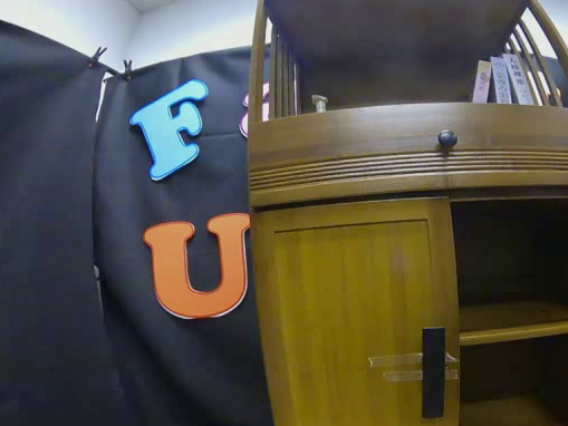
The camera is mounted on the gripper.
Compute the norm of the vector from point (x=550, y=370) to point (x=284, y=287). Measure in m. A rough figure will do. 0.62m
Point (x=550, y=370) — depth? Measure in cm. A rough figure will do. 52cm
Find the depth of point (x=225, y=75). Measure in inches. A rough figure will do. 40in
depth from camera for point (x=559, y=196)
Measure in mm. 386mm
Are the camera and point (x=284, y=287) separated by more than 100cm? Nope
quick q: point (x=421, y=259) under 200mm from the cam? Nope
